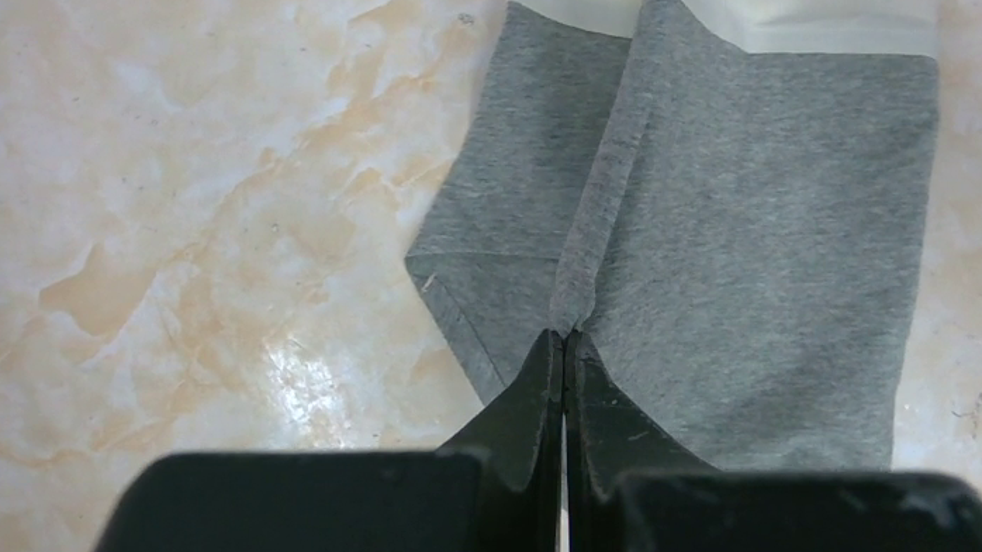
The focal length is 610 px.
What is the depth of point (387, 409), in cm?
22.3
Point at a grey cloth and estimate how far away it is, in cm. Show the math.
Pixel: (483, 255)
Opposite edges: (456, 353), (563, 25)
Size in the image = √((563 - 456)² + (353 - 25)²) = 345 px
True size ≈ 12.4 cm
Depth = focal length × true size / size in the image = 610 × 12.4 / 345 = 21.9 cm
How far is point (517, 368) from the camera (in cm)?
22.3
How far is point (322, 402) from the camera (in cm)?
22.3
